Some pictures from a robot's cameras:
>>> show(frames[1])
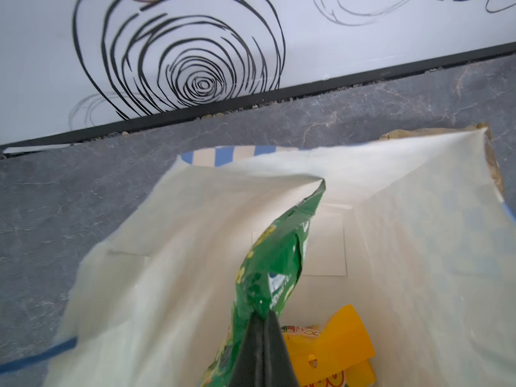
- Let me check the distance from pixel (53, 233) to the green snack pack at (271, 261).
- 42.2 centimetres
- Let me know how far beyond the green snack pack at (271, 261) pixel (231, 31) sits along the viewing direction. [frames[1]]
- 23.1 centimetres
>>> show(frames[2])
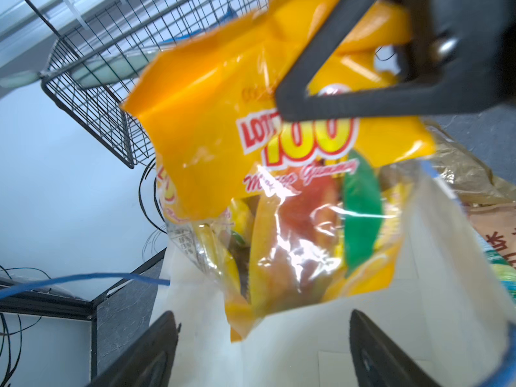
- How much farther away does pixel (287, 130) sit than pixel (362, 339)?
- 2.3 centimetres
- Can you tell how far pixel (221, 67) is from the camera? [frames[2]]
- 9.0 centimetres
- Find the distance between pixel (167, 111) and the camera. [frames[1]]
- 42.8 centimetres
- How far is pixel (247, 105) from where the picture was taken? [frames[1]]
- 42.6 centimetres
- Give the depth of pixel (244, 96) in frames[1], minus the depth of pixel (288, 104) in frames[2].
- 33.7 centimetres
